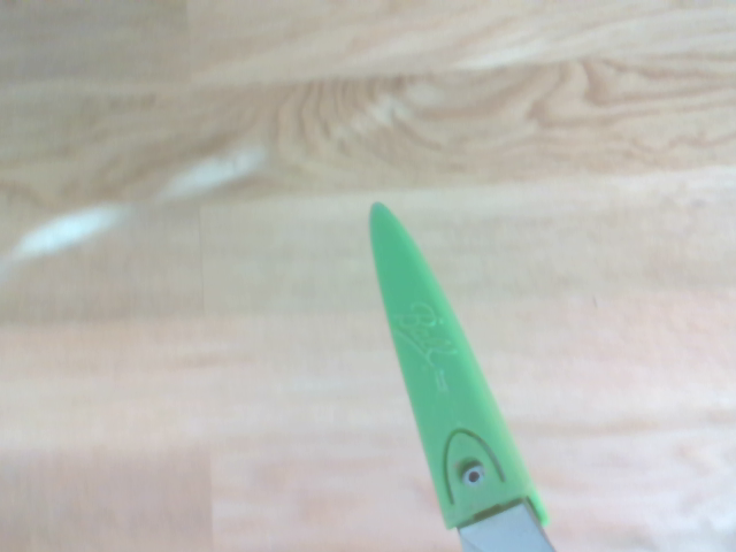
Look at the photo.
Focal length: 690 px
**I'm checking: point <217, 153> further than 12 centimetres from the camera? Yes or no?**
yes

**Is it more than 54 centimetres from the camera to point <31, 216>? Yes or no?**
no

**how far away is point <185, 369> from the camera in this shot
No need to be exact. Spell it out.**
twenty-nine centimetres

